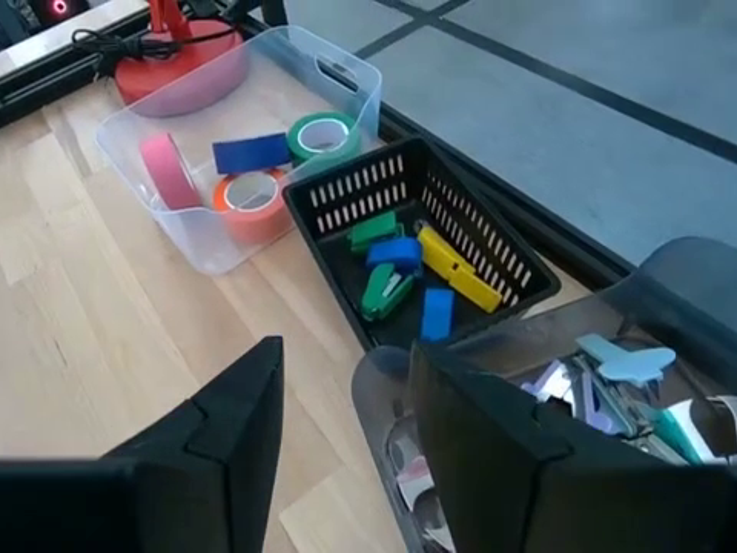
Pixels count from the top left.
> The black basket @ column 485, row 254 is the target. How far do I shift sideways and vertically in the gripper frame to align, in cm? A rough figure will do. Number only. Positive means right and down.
[+10, +4]
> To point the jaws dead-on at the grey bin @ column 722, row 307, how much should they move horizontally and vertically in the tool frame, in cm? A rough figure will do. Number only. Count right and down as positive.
[+19, +5]
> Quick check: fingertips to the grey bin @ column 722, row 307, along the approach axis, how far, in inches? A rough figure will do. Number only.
5
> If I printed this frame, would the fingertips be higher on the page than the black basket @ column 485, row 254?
no
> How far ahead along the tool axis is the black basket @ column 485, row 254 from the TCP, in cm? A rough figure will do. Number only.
21
